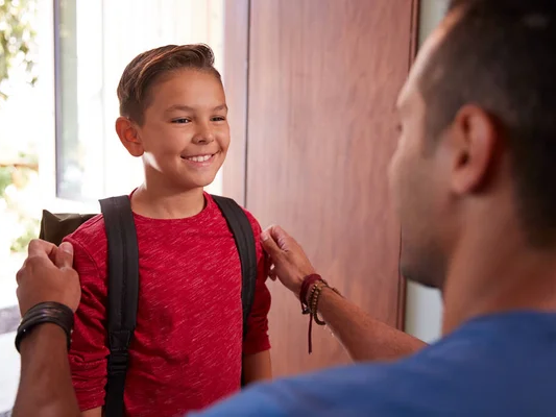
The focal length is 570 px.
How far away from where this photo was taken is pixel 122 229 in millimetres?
1124

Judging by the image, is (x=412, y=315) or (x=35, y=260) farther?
(x=412, y=315)

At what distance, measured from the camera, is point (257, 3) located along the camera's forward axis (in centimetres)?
237

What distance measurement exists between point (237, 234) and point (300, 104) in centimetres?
108

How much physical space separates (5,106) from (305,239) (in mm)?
1214

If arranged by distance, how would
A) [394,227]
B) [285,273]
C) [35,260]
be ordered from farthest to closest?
[394,227]
[285,273]
[35,260]

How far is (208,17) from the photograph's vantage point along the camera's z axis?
2.74 meters

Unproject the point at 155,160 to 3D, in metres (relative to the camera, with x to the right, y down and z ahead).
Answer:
(-0.25, -0.10, 1.19)

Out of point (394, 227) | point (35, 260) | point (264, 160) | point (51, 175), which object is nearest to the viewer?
point (35, 260)

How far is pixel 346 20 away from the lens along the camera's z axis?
80.4 inches

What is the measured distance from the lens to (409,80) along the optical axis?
644mm

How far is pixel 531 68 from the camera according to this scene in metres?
0.50

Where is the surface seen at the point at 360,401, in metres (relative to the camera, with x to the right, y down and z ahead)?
(0.06, 0.13, 0.40)

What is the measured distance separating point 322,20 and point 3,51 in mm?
1140

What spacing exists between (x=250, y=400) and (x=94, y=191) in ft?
9.71

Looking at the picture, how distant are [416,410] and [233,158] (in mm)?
2191

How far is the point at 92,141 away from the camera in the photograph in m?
3.19

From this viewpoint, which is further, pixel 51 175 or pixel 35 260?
pixel 51 175

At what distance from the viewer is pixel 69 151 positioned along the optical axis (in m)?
3.15

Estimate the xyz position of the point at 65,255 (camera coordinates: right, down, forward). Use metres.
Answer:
(-0.40, 0.09, 1.08)

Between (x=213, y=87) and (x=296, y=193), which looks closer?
(x=213, y=87)

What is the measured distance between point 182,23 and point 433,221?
2.52 meters

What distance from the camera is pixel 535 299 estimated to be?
0.48 meters
